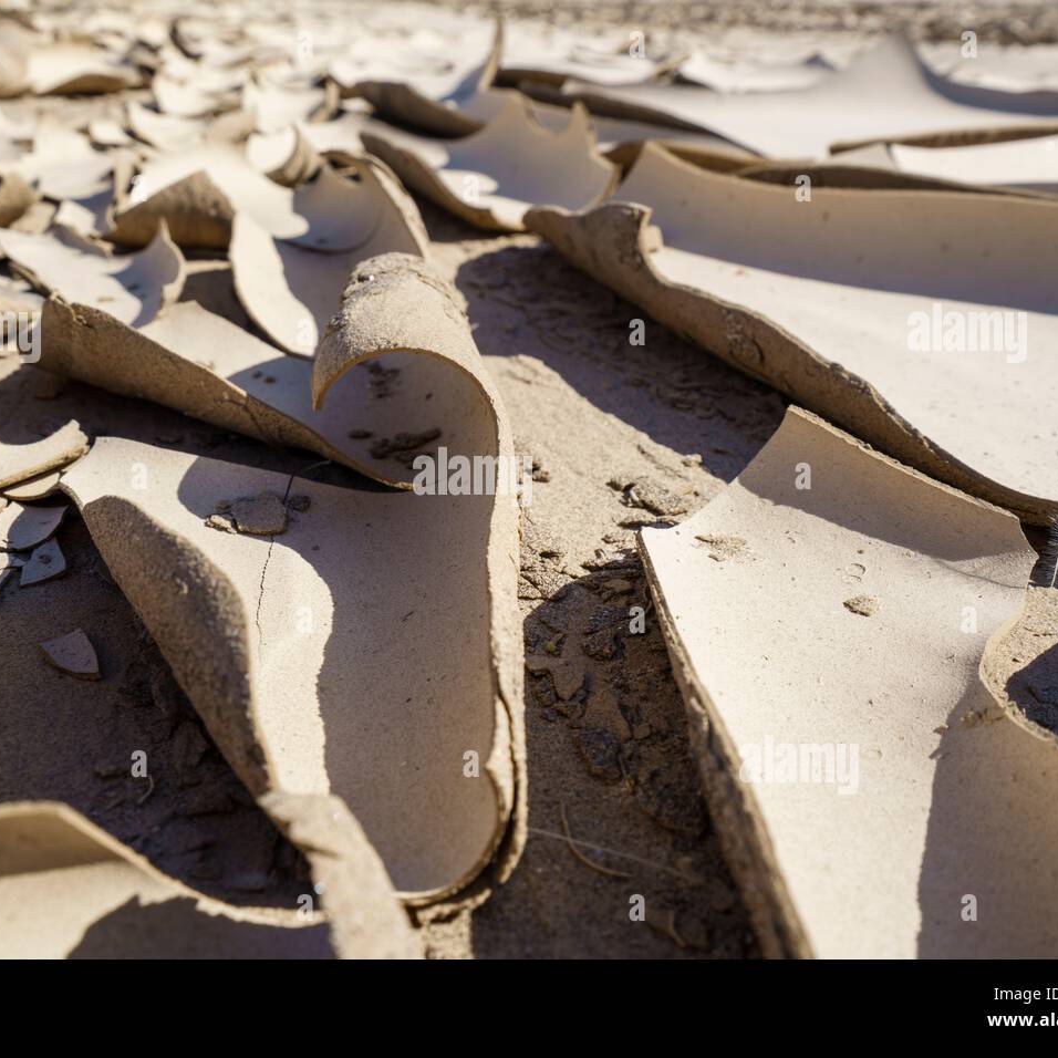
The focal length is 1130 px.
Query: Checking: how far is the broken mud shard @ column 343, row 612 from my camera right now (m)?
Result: 0.268m.
